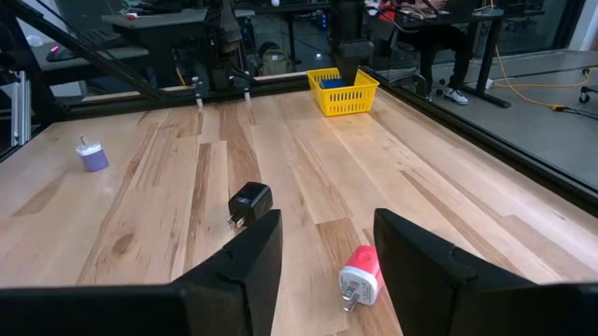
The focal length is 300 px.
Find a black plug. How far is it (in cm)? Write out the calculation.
Pixel: (249, 203)
Edge pixels: (231, 223), (267, 187)
Apparent size = sqrt((267 - 231)**2 + (223 - 187)**2) = 51 px
Real size ~ 5.5 cm
Distance = focal length * real size / apparent size = 300 * 5.5 / 51 = 32.4 cm
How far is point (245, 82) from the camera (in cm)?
74.3
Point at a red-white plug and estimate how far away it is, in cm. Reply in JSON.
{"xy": [360, 275], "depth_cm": 22.0}
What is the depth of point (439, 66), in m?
3.69
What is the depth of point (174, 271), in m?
0.28
